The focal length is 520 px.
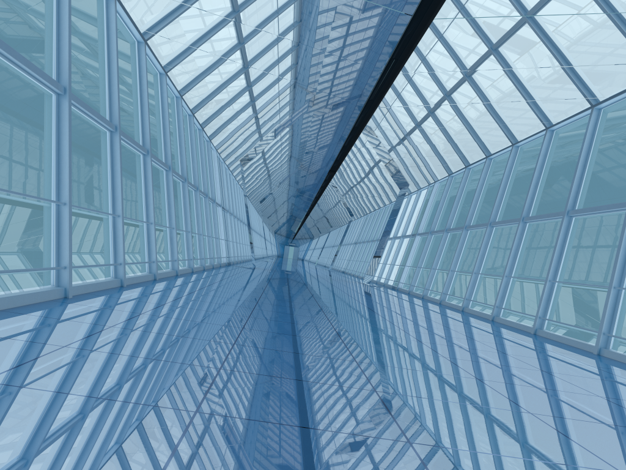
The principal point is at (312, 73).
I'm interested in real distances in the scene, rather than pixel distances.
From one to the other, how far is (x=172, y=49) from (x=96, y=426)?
8984 mm

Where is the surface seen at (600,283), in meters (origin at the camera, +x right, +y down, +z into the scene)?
(17.45, 12.72, 31.46)

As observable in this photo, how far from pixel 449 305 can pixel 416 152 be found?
423cm

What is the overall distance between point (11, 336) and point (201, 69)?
26.5ft

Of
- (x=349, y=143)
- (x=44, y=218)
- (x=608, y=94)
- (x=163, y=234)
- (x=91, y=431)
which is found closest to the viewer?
(x=91, y=431)

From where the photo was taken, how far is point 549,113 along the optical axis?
1113 cm

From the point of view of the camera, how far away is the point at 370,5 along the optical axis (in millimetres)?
6194

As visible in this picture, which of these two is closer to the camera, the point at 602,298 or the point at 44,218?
the point at 44,218

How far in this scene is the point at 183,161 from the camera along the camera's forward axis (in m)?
13.9

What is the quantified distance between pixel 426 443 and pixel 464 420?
2.13 ft

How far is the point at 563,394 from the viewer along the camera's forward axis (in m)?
4.12

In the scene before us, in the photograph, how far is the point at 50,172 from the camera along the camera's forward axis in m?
28.4

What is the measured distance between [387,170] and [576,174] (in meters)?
8.22

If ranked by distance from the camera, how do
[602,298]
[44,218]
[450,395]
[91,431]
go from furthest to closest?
1. [602,298]
2. [44,218]
3. [450,395]
4. [91,431]

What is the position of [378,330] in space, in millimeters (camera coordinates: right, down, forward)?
(818, 3230, 6505)

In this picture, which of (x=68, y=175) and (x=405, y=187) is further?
(x=405, y=187)

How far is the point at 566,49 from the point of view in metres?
7.36

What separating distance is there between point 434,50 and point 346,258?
3544cm

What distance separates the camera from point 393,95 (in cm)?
906

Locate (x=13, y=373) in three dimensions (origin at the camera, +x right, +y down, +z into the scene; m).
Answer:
(-1.51, 1.51, 2.62)

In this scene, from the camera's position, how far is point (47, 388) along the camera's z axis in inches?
96.6

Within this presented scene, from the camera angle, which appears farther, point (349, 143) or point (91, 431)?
point (349, 143)

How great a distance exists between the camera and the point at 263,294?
9406 millimetres
